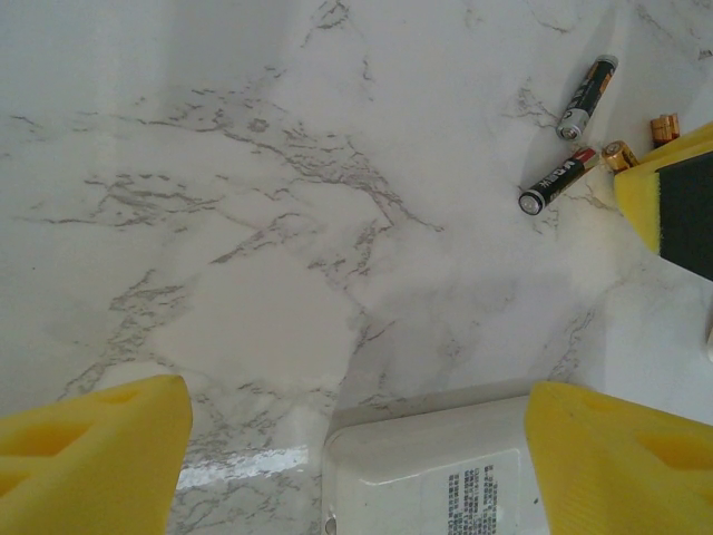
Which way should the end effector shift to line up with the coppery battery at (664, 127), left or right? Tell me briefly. Easy: right.
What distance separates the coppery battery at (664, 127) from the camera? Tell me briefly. The camera is 20.9 cm from the coppery battery at (664, 127).
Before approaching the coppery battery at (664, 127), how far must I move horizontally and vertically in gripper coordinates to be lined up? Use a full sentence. It's 14.6 cm to the right and 2.8 cm up in the gripper's frame.
